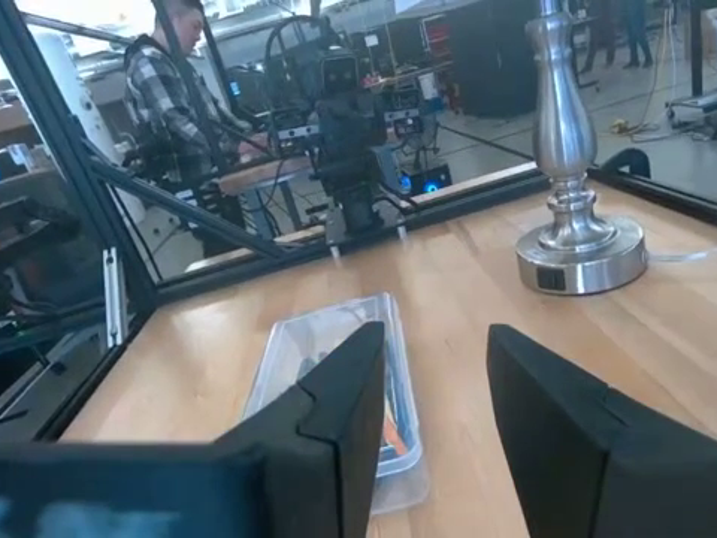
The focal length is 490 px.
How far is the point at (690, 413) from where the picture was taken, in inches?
11 inches
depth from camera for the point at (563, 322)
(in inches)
16 inches
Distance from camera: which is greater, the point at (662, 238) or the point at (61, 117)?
The point at (61, 117)
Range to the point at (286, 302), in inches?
25 inches
